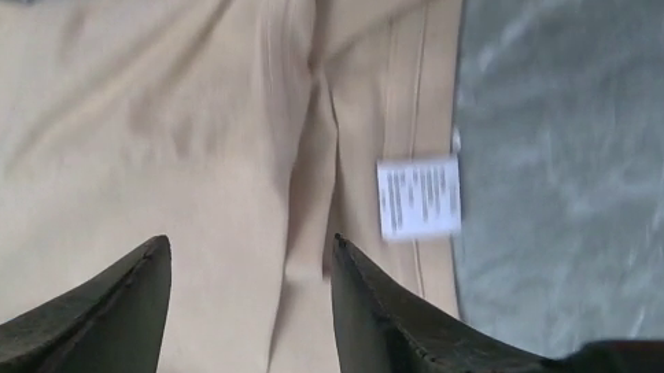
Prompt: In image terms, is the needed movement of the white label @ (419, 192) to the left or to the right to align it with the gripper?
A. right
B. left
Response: B.

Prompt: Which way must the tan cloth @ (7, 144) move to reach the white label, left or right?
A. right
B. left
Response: A.

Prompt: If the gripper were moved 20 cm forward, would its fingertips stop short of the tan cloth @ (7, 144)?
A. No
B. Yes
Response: A.

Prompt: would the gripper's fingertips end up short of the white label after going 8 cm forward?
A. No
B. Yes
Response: A.

